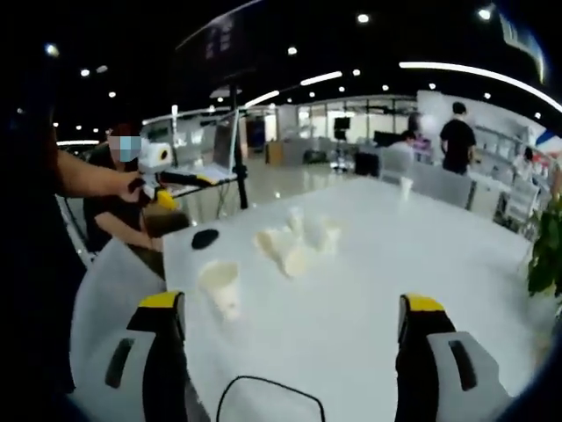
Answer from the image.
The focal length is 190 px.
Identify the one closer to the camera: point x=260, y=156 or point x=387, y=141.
point x=387, y=141

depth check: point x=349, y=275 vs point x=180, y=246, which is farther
point x=180, y=246

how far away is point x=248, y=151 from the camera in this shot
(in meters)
5.55 meters

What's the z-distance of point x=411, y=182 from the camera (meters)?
0.78 meters

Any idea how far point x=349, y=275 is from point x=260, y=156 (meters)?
5.71 meters

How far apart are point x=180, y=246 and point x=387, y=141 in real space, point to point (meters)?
5.04 meters

